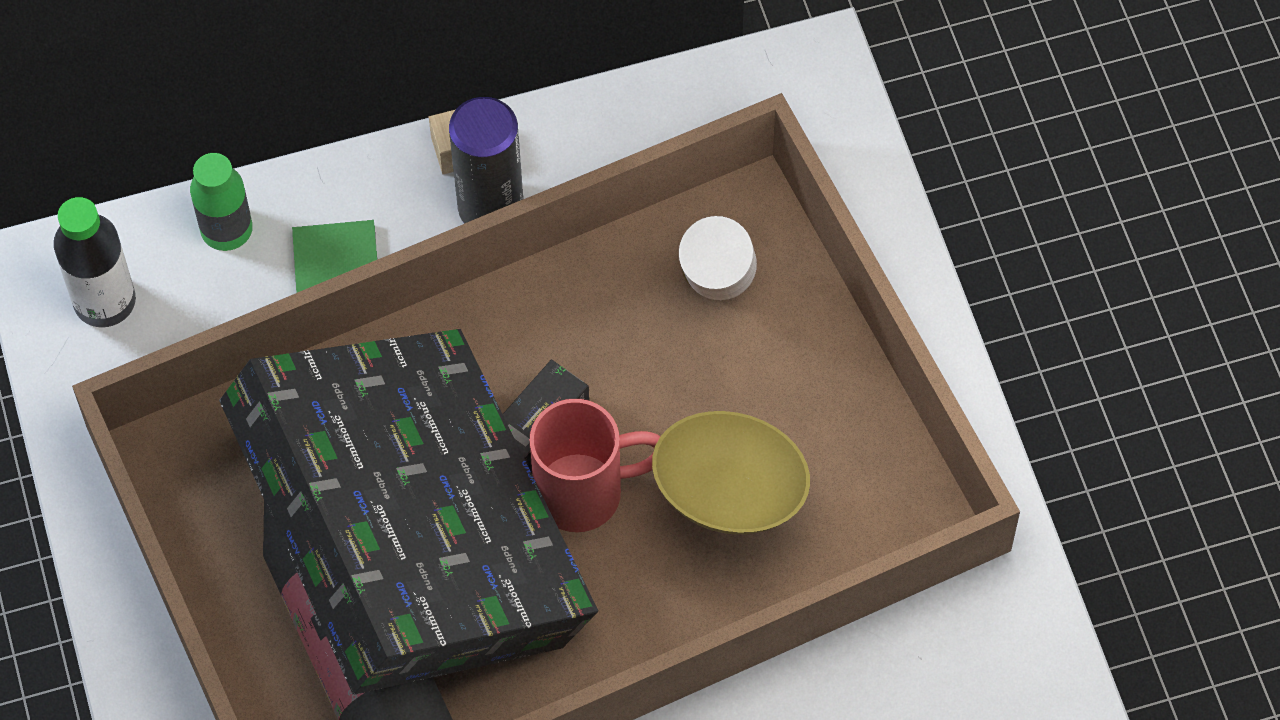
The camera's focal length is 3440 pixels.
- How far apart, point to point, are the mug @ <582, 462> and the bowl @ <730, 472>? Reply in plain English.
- The distance separating the mug @ <582, 462> and the bowl @ <730, 472> is roughly 0.12 metres.
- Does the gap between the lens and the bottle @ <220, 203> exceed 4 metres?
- No
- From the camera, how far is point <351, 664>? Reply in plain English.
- Measured from the camera, point <351, 664> is 2.46 metres away.
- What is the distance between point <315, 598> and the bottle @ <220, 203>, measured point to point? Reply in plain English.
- The actual distance between point <315, 598> and the bottle @ <220, 203> is close to 0.36 metres.
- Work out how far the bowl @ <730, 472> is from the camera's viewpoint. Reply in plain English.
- Seen from the camera, the bowl @ <730, 472> lies at a depth of 2.60 metres.
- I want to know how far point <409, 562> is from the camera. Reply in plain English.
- Seen from the camera, point <409, 562> lies at a depth of 2.48 metres.
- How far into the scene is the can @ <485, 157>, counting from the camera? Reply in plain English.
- The estimated depth of the can @ <485, 157> from the camera is 2.63 metres.
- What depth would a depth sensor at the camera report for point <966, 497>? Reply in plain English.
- The range from the camera to point <966, 497> is 2.64 metres.
